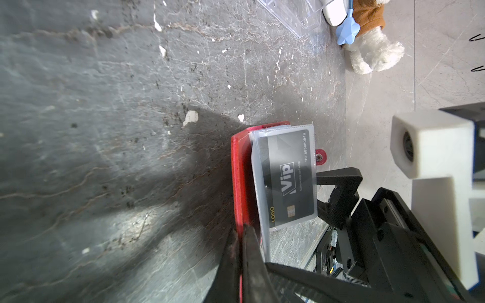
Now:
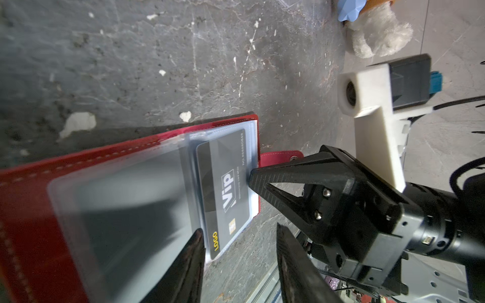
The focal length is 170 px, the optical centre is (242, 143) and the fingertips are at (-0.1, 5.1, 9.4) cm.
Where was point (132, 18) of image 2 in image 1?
[215, 52]
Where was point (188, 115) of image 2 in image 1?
[242, 116]
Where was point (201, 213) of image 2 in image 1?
[263, 187]
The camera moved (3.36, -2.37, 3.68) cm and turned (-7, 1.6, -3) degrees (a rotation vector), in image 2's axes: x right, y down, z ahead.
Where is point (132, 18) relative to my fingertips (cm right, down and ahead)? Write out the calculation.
Same point in image 1: (215, 52)
Lens distortion: small
Without the rotation = (215, 52) rotated by (7, -1.6, 3) degrees = (214, 21)
Disparity in x = 214 − 132 = 82 px
Pixels from centre = 214 − 242 = -28 px
Depth = (focal length × move right − pixels from centre × move ahead) / disparity = (170 × 3.36 − (-28) × 3.68) / 82 = (571.2 − (-103.04)) / 82 = 674.24 / 82 = 8.2 cm
Right of the camera ≈ -5.3 cm
Down from the camera ≈ -5.7 cm
Offset = (right, down, depth) − fingertips = (-5.3, -5.7, 8.2) − (-0.1, 5.1, 9.4) = (-5.2, -10.8, -1.2) cm
If I closed now, would that point be between the fingertips? no
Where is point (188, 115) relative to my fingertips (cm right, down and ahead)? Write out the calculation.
Same point in image 1: (242, 116)
Lens distortion: small
Without the rotation = (242, 116) rotated by (7, -1.6, 3) degrees = (239, 94)
Disparity in x = 239 − 188 = 51 px
Pixels from centre = 239 − 242 = -3 px
Depth = (focal length × move right − pixels from centre × move ahead) / disparity = (170 × 3.36 − (-3) × 3.68) / 51 = (571.2 − (-11.04)) / 51 = 582.24 / 51 = 11.4 cm
Right of the camera = (x − centre x) × depth / focal length = (188 − 242) × 11.4 / 170 = -3.6 cm
Down from the camera = (y − centre y) × depth / focal length = (115 − 143) × 11.4 / 170 = -1.9 cm
Offset = (right, down, depth) − fingertips = (-3.6, -1.9, 11.4) − (-0.1, 5.1, 9.4) = (-3.5, -7.0, 2.0) cm
If I closed now, would that point be between the fingertips? no
